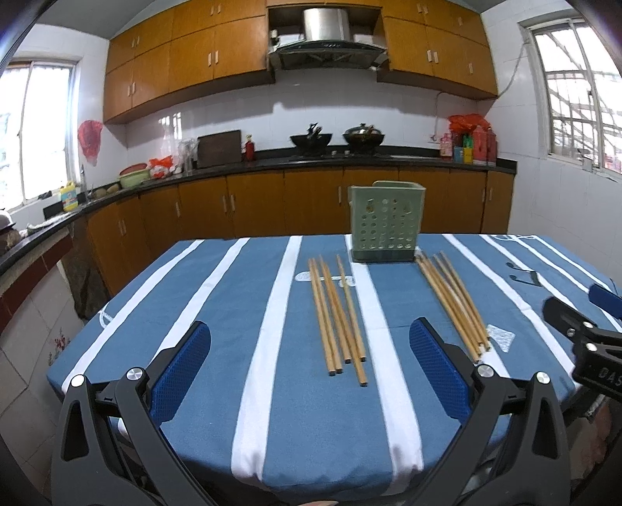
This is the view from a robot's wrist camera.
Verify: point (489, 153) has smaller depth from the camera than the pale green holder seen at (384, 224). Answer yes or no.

No.

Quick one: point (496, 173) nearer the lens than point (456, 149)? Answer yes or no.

Yes.

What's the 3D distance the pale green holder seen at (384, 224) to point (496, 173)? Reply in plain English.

Somewhere around 5.9ft.

